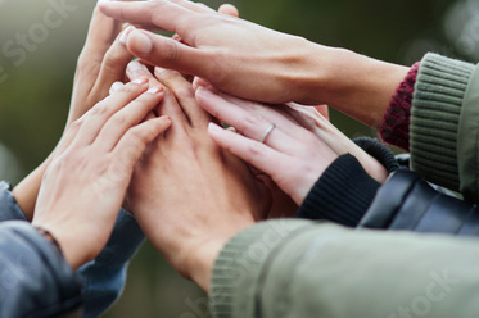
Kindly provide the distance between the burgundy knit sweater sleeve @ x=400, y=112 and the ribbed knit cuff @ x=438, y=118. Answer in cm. 3.9cm.
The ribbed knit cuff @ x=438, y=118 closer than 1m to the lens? Yep.
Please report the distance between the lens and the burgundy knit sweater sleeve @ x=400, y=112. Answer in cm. 65.8cm.
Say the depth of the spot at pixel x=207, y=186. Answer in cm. 67.5cm.
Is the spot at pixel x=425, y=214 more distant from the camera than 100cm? Nope.
